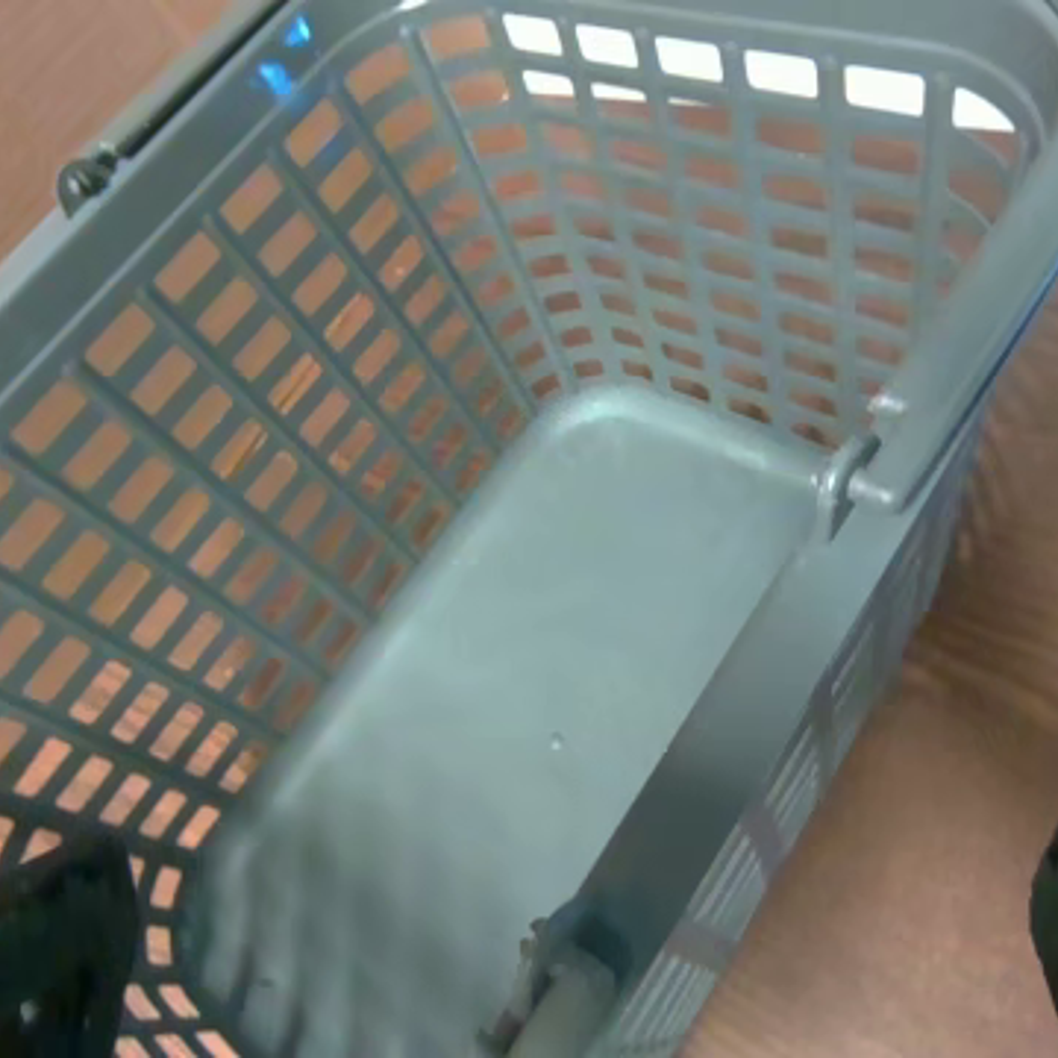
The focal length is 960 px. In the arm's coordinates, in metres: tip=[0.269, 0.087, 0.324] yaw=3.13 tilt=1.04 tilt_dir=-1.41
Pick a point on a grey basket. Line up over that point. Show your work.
Grey basket: at (354, 556)
Where the gripper would land: (685, 956)
Error right in the picture ≈ -0.189 m
Error up in the picture ≈ 0.211 m
Picture right, in the arm's axes = (cos(yaw), sin(yaw)) = (cos(3.13), sin(3.13)) = (-1.000, 0.012)
Picture up, in the arm's axes = (-sin(yaw), cos(yaw)) = (-0.012, -1.000)
Move = error right × picture right + error up × picture up = -0.189 × (-1.000, 0.012) + 0.211 × (-0.012, -1.000) = (0.186, -0.213) m
Target = tip + move = (0.269, 0.087) + (0.186, -0.213) = (0.455, -0.126) m
Distance to move = √(0.186² + (-0.213)²) = 0.283 m
Lined up before moving (within 0.02 m)? 0.283 ≥ 0.02, so no
